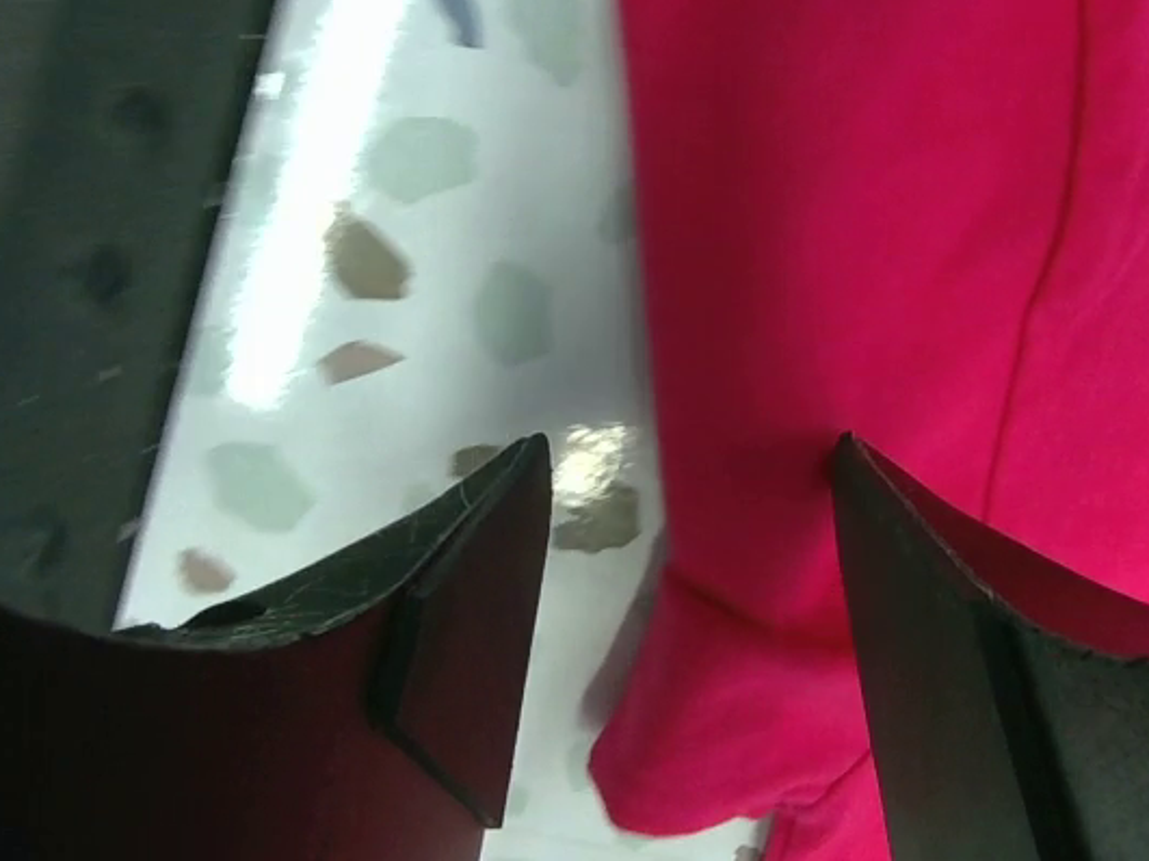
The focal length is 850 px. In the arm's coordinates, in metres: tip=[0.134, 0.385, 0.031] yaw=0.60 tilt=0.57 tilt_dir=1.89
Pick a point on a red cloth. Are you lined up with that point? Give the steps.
Red cloth: pixel (1005, 102)
Going straight down, the gripper lands at: (680, 436)
Gap right in the picture: about 0.059 m
Gap up in the picture: about 0.059 m
Picture right, in the arm's axes = (cos(yaw), sin(yaw)) = (cos(0.60), sin(0.60)) = (0.825, 0.565)
Picture up, in the arm's axes = (-sin(yaw), cos(yaw)) = (-0.565, 0.825)
Move = gap right * picture right + gap up * picture up = 0.059 * (0.825, 0.565) + 0.059 * (-0.565, 0.825) = (0.015, 0.082) m
Goal = tip + move = (0.134, 0.385) + (0.015, 0.082) = (0.149, 0.467) m
Distance to move = sqrt(0.015^2 + 0.082^2) = 0.083 m
Lined up (within 0.02 m)? 0.083 >= 0.02, so no
